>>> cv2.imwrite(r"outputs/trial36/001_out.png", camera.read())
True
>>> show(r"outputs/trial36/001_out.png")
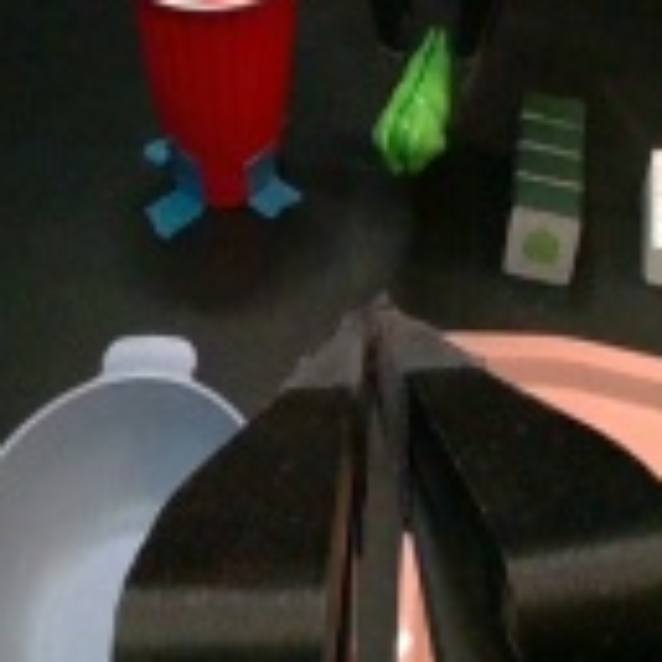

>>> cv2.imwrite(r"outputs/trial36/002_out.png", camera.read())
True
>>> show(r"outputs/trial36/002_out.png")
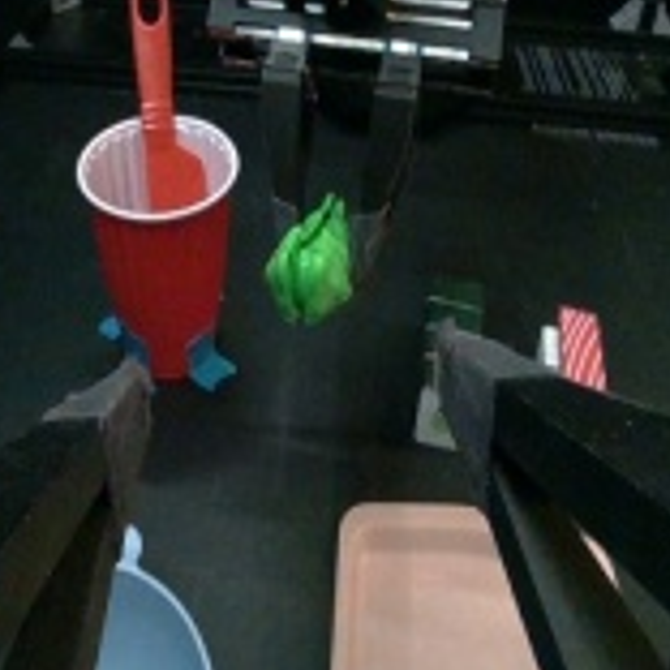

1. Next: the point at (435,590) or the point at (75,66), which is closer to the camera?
The point at (435,590).
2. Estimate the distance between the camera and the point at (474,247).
Around 25.1 inches.
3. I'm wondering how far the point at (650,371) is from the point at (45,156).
Around 23.3 inches.
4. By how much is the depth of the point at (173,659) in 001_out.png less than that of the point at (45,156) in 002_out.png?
24.0 inches.
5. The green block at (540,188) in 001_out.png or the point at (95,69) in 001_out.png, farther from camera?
The point at (95,69) in 001_out.png.
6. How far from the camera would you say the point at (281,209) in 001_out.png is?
Around 20.7 inches.
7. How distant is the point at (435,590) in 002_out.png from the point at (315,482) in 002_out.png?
Around 3.7 inches.
